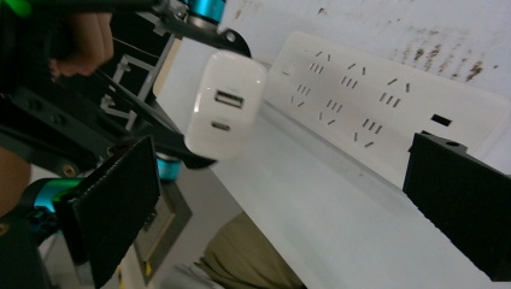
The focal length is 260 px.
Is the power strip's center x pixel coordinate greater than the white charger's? yes
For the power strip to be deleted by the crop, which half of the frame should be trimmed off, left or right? right
